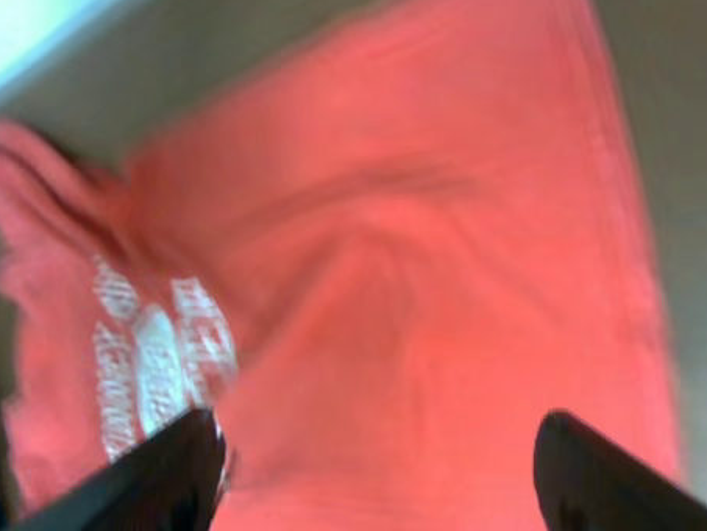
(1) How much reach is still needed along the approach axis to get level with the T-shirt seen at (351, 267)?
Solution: 278 mm.
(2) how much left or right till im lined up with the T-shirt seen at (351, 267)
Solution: Left 21 mm.
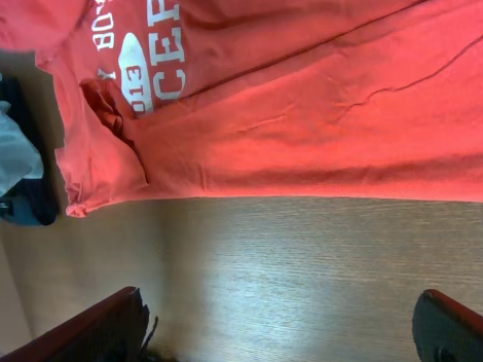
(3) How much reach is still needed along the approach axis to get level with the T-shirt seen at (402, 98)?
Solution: 159 mm.
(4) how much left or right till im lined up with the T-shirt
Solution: Right 83 mm.
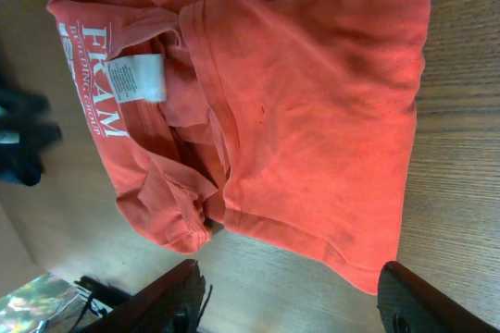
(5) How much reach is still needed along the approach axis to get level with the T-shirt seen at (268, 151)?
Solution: 129 mm.
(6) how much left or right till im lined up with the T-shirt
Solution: Left 16 mm.
